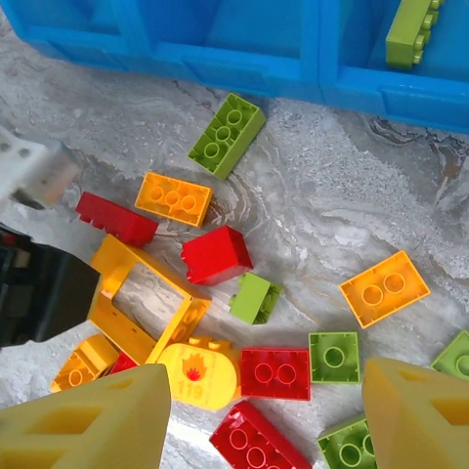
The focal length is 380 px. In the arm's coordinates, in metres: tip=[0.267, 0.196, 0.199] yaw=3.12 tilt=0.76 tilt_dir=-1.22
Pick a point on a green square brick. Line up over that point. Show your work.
Green square brick: at (334, 356)
Where the gripper would land: (349, 349)
Gap right in the image ≈ -0.010 m
Gap up in the image ≈ -0.004 m
Image right, in the arm's axes = (cos(yaw), sin(yaw)) = (cos(3.12), sin(3.12)) = (-1.000, 0.022)
Image up, in the arm's axes = (-sin(yaw), cos(yaw)) = (-0.022, -1.000)
Move = gap right * image right + gap up * image up = -0.010 * (-1.000, 0.022) + (-0.004) * (-0.022, -1.000) = (0.010, 0.004) m
New position = tip + move = (0.267, 0.196) + (0.010, 0.004) = (0.277, 0.200) m
Length of the move = sqrt(0.010^2 + 0.004^2) = 0.011 m
Lined up to begin with (within 0.02 m)? 0.011 < 0.02, so yes
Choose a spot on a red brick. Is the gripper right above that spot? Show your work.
Red brick: at (275, 373)
Where the gripper would land: (349, 349)
Gap right in the image ≈ -0.050 m
Gap up in the image ≈ -0.015 m
Image right, in the arm's axes = (cos(yaw), sin(yaw)) = (cos(3.12), sin(3.12)) = (-1.000, 0.022)
Image up, in the arm's axes = (-sin(yaw), cos(yaw)) = (-0.022, -1.000)
Move = gap right * image right + gap up * image up = -0.050 * (-1.000, 0.022) + (-0.015) * (-0.022, -1.000) = (0.050, 0.014) m
New position = tip + move = (0.267, 0.196) + (0.050, 0.014) = (0.317, 0.210) m
Length of the move = sqrt(0.050^2 + 0.014^2) = 0.052 m
Lined up (within 0.02 m)? 0.052 >= 0.02, so no
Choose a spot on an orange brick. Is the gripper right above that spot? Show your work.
Orange brick: at (385, 288)
Where the gripper would land: (349, 349)
Gap right in the image ≈ 0.026 m
Gap up in the image ≈ 0.038 m
Image right, in the arm's axes = (cos(yaw), sin(yaw)) = (cos(3.12), sin(3.12)) = (-1.000, 0.022)
Image up, in the arm's axes = (-sin(yaw), cos(yaw)) = (-0.022, -1.000)
Move = gap right * image right + gap up * image up = 0.026 * (-1.000, 0.022) + 0.038 * (-0.022, -1.000) = (-0.027, -0.037) m
New position = tip + move = (0.267, 0.196) + (-0.027, -0.037) = (0.240, 0.159) m
Length of the move = sqrt((-0.027)^2 + (-0.037)^2) = 0.046 m
Lined up (within 0.02 m)? 0.046 >= 0.02, so no
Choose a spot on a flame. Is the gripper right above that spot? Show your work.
Flame: at (198, 371)
Where the gripper would land: (349, 349)
Gap right in the image ≈ -0.101 m
Gap up in the image ≈ -0.014 m
Image right, in the arm's axes = (cos(yaw), sin(yaw)) = (cos(3.12), sin(3.12)) = (-1.000, 0.022)
Image up, in the arm's axes = (-sin(yaw), cos(yaw)) = (-0.022, -1.000)
Move = gap right * image right + gap up * image up = -0.101 * (-1.000, 0.022) + (-0.014) * (-0.022, -1.000) = (0.101, 0.012) m
New position = tip + move = (0.267, 0.196) + (0.101, 0.012) = (0.368, 0.208) m
Length of the move = sqrt(0.101^2 + 0.012^2) = 0.102 m
Lined up (within 0.02 m)? 0.102 >= 0.02, so no
